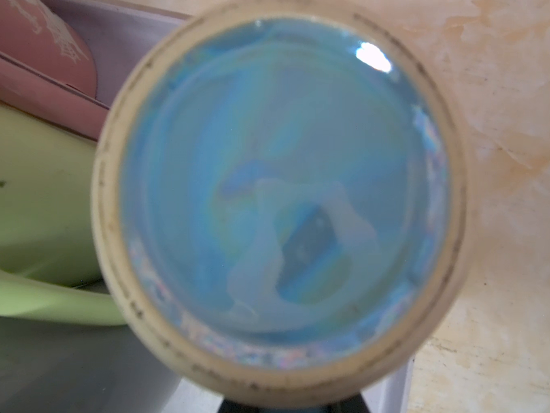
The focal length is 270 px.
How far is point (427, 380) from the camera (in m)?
0.164
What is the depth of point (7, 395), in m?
0.082
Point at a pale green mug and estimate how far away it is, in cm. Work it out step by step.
Position in the image: (5, 250)
Edge pixels: (19, 111), (19, 317)
Span in pixels = 317 - 111 = 206 px
Actual span ≈ 7.0 cm
Distance = focal length · actual span / span in pixels = 270 · 7.0 / 206 = 9.2 cm
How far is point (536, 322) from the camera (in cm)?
16.6
